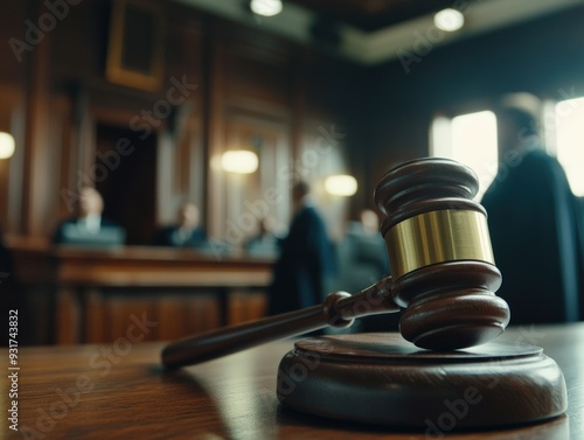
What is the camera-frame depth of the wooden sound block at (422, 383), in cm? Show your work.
Edge pixels: (276, 374), (567, 396)
Physical size across the line of sight ≈ 23.8 cm
Size in the image = √((567 - 276)² + (396 - 374)²) = 292 px
Focal length ≈ 640 px
Depth = focal length · physical size / size in the image = 640 · 23.8 / 292 = 52.2 cm
